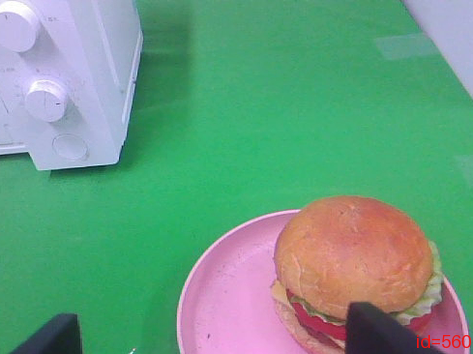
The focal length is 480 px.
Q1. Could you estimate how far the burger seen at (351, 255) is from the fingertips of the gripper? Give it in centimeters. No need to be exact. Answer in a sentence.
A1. The Euclidean distance from the gripper fingertips to the burger seen at (351, 255) is 23 cm.

